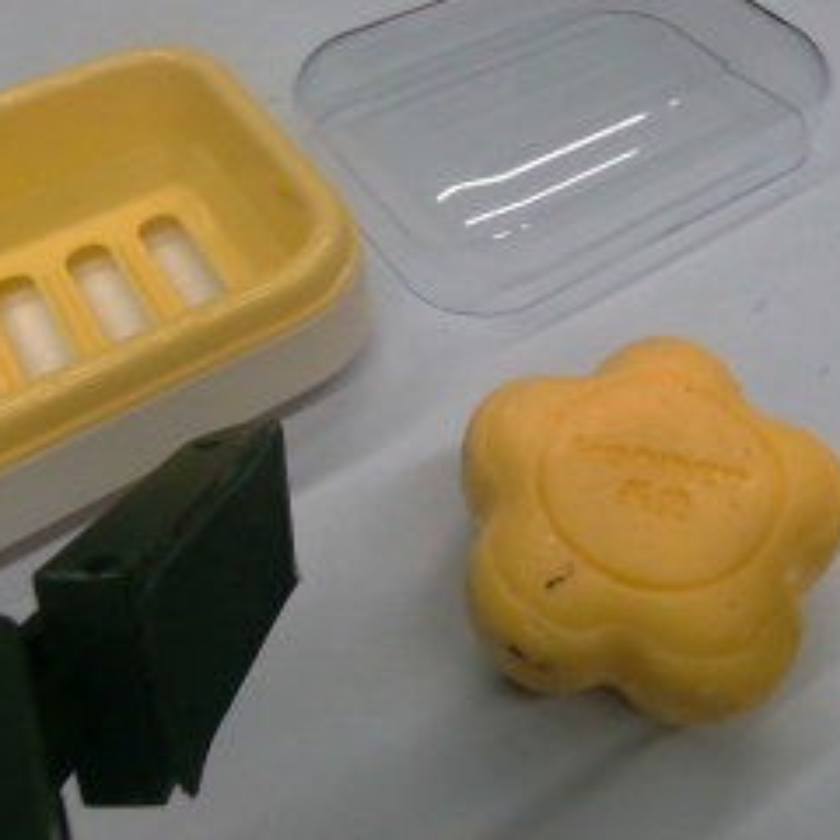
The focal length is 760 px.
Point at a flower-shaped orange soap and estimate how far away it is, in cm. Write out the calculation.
Pixel: (652, 523)
Opposite edges: (465, 483), (827, 566)
Size in the image = sqrt((827 - 465)^2 + (566 - 483)^2) = 371 px
Actual size: about 5.8 cm
Distance from the camera = focal length * actual size / size in the image = 760 * 5.8 / 371 = 11.9 cm
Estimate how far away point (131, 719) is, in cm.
6.4
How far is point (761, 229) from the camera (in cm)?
19.7
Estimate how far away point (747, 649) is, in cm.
10.6
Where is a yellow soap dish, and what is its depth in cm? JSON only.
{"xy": [12, 334], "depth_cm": 16.6}
